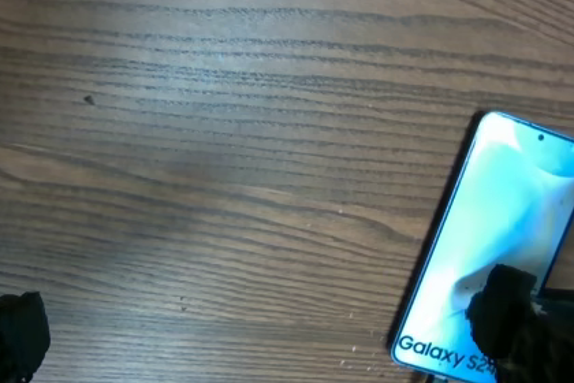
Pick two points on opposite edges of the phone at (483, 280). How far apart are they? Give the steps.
Physical size ≈ 15.9 cm
Edges: (447, 377), (542, 128)
Apparent size = sqrt((542 - 447)^2 + (377 - 128)^2) = 267 px
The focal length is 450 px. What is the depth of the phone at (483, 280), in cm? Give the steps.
Distance = focal length * physical size / apparent size = 450 * 15.9 / 267 = 26.8 cm
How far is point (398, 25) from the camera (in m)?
0.227
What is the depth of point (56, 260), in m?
0.201
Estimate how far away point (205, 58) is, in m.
0.202
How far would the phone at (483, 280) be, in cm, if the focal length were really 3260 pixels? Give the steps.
Distance = focal length * physical size / apparent size = 3260 * 15.9 / 267 = 194.1 cm
